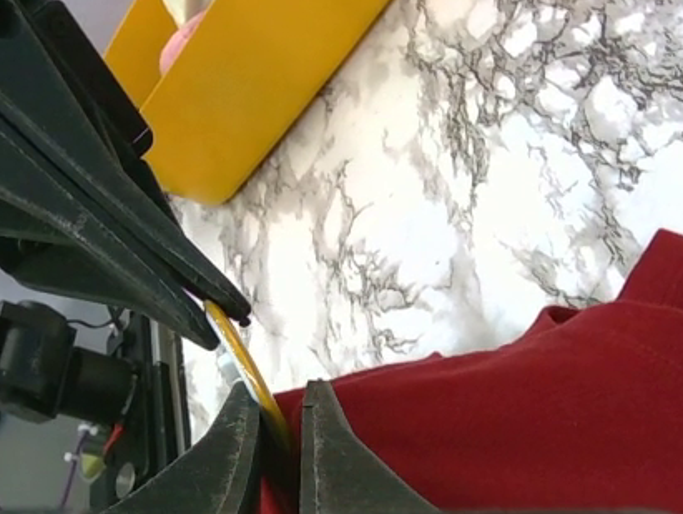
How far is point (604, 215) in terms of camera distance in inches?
12.07

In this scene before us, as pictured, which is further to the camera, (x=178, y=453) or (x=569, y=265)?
(x=178, y=453)

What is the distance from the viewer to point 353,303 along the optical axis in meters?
0.41

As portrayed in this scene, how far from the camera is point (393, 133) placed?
1.484 ft

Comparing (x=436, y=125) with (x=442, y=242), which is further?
(x=436, y=125)

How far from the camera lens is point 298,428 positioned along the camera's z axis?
11.1cm

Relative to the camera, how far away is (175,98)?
0.49 metres

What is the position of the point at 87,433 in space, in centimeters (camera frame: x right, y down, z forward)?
(-25.6, 17.7, 63.4)

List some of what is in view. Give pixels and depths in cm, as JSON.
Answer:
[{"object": "shirt", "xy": [579, 453], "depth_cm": 20.4}]

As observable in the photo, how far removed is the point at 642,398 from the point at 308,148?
0.37m

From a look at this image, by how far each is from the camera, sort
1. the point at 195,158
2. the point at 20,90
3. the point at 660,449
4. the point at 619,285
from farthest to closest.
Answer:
the point at 195,158, the point at 619,285, the point at 660,449, the point at 20,90

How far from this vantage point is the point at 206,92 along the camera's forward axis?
1.638 feet

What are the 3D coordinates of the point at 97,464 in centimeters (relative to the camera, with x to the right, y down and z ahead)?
(-23.0, 19.6, 59.2)

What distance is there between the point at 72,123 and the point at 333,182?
34.9cm

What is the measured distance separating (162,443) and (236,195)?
0.23 metres

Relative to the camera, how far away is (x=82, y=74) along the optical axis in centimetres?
18.0

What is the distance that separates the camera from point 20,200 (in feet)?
0.45
